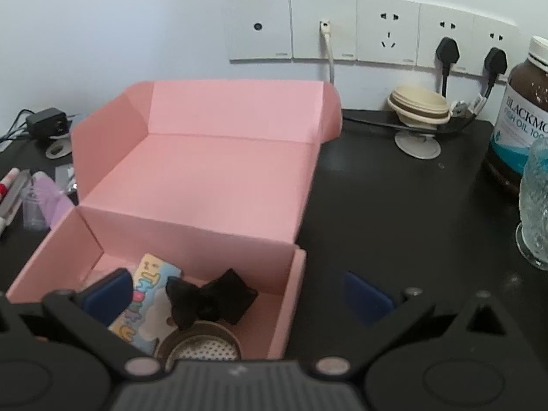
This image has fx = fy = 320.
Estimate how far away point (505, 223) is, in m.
0.232
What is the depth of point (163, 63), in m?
0.428
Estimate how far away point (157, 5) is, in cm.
37.2
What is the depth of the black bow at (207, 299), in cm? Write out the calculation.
Actual size ≈ 5.4 cm
Edge pixels: (171, 305), (256, 293)
Apparent size = √((256 − 171)² + (305 − 293)²) = 86 px
Distance = focal length × actual size / apparent size = 320 × 5.4 / 86 = 20.1 cm
